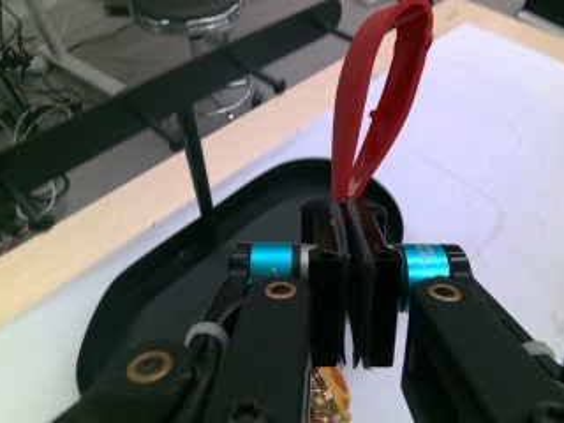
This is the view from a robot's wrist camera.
[INFO] front-most of the spot at (476, 184), the spot at (485, 76): The spot at (476, 184)
[INFO] the spot at (517, 289) depth (from camera): 33.2 cm
[INFO] d(the spot at (517, 289), the spot at (476, 184)): 12.6 cm
[INFO] the spot at (189, 131) depth value: 24.1 cm
[INFO] the spot at (265, 32) depth from viewpoint: 23.0 cm
[INFO] further back: the spot at (406, 207) or the spot at (134, 103): The spot at (406, 207)
